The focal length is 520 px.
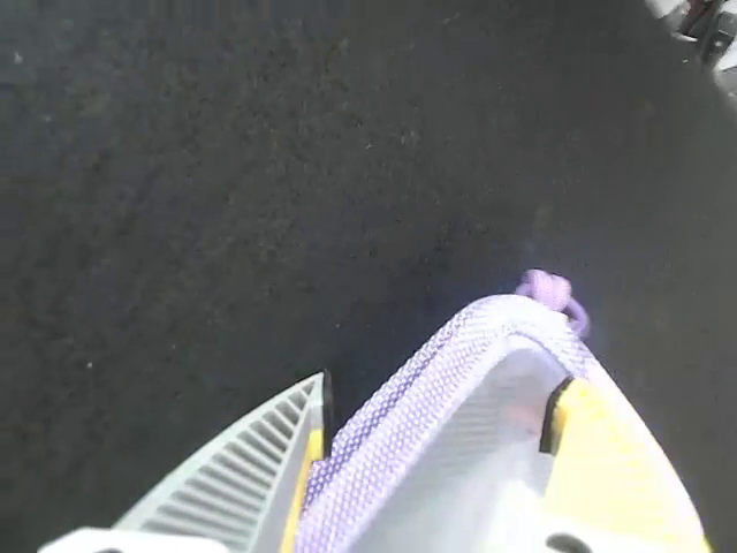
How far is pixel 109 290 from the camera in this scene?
12.2 cm

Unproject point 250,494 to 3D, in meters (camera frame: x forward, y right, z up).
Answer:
(0.086, -0.017, -0.036)

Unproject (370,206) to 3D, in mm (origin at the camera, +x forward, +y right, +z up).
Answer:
(149, 4, 19)

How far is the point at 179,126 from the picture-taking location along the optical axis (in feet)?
0.419

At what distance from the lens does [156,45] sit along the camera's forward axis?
0.125 metres

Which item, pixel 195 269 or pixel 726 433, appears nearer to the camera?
pixel 195 269

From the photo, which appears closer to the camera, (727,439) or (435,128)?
(435,128)

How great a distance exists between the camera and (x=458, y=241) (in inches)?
6.39

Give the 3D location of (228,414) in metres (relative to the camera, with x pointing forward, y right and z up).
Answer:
(0.133, -0.032, -0.036)

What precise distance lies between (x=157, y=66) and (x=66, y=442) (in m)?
0.090

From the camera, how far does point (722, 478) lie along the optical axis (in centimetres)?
21.5

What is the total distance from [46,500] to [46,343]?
0.035 meters

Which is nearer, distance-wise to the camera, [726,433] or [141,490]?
[141,490]

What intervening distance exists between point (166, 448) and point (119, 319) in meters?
0.033

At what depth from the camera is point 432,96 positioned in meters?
0.157

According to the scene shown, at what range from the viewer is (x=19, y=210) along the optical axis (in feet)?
0.374

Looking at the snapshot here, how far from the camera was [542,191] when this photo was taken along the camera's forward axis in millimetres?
176

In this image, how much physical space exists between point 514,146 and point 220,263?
10.2 centimetres

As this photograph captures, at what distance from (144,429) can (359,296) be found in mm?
64

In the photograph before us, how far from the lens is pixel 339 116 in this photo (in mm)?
145
